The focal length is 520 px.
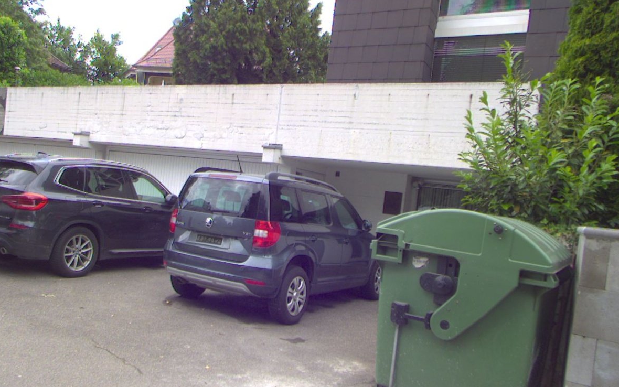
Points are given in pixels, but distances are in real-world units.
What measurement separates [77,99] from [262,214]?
29.6ft

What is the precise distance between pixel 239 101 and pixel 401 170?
345cm

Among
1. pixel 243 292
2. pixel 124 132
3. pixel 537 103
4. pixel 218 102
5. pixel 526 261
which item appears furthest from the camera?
pixel 124 132

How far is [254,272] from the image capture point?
18.1ft

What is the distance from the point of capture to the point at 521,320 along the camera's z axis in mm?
3007

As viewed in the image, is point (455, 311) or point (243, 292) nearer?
point (455, 311)

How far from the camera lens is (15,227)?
6320mm

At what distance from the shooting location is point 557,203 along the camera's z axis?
16.3 feet

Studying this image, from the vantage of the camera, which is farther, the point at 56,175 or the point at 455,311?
the point at 56,175

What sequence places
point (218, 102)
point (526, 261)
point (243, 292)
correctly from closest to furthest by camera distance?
point (526, 261) < point (243, 292) < point (218, 102)

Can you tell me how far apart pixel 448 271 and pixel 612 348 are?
87cm

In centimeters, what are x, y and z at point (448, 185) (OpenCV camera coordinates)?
(293, -14, 1141)

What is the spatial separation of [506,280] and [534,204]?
64.6 inches

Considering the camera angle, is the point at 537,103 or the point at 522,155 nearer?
the point at 522,155

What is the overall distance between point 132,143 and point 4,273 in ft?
17.6

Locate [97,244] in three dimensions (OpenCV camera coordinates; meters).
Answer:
(-3.09, 0.72, 7.26)

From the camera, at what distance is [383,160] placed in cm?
910

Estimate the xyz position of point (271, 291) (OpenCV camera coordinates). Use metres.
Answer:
(-0.42, 1.03, 5.58)

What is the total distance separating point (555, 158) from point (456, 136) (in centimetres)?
451

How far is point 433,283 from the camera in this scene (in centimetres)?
318

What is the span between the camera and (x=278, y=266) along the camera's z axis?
5568 millimetres

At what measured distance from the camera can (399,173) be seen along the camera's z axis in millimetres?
11008

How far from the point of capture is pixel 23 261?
7.63 m
